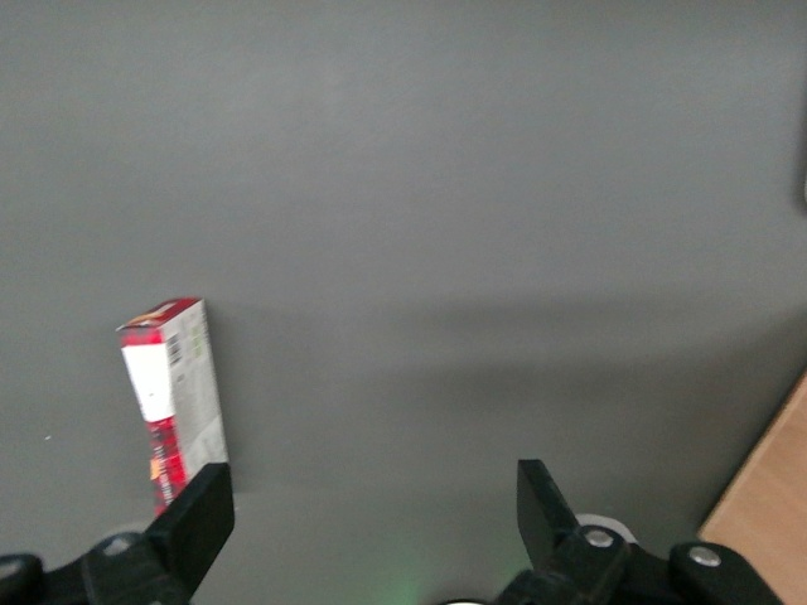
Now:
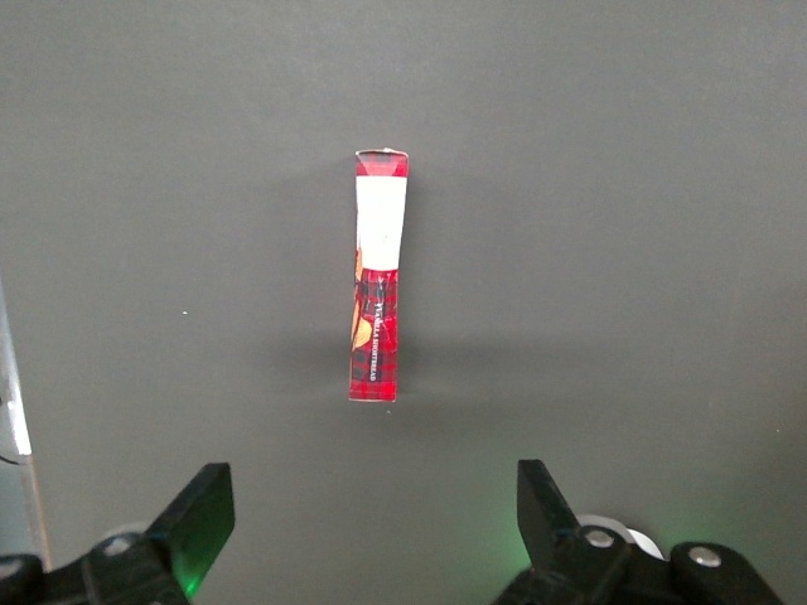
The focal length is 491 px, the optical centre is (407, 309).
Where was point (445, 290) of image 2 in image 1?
[263, 404]
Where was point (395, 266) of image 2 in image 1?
[168, 414]
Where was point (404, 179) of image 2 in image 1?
[162, 343]
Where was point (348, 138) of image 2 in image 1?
[150, 287]
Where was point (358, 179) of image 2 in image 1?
[125, 349]
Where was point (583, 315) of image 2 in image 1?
[392, 416]
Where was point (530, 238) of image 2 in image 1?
[329, 355]
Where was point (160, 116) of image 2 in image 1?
out of view
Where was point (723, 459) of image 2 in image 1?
hidden
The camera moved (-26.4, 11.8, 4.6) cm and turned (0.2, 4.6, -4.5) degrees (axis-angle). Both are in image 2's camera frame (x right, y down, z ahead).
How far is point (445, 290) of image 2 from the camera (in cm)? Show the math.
In image 1: (263, 404)
Lens distortion: small
With the camera's turn undone = (263, 404) rotated by (-0.2, -4.6, 4.5) degrees = (212, 395)
Shift in x = 212 - 445 = -233 px
Pixels from centre = 212 - 407 = -195 px
Depth = (focal length * move right - pixels from centre * move ahead) / shift = (491 * (-26.4) - (-195) * 4.6) / (-233) = (-12962.4 - (-897)) / (-233) = -12065.4 / (-233) = 51.8 cm
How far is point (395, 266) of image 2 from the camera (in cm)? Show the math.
In image 1: (168, 414)
Lens distortion: small
With the camera's turn undone = (168, 414) rotated by (-0.2, -4.6, 4.5) degrees = (109, 399)
Shift in x = 109 - 395 = -286 px
Pixels from centre = 109 - 407 = -298 px
Depth = (focal length * move right - pixels from centre * move ahead) / shift = (491 * (-26.4) - (-298) * 4.6) / (-286) = (-12962.4 - (-1370.8)) / (-286) = -11591.6 / (-286) = 40.5 cm
